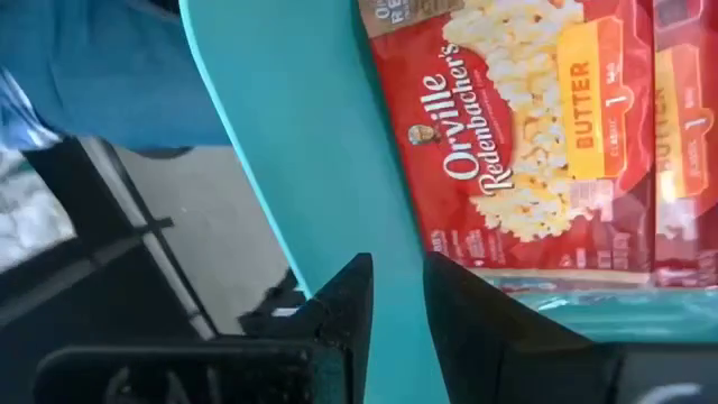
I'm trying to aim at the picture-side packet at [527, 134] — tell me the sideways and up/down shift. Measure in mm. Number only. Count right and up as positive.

54, 32

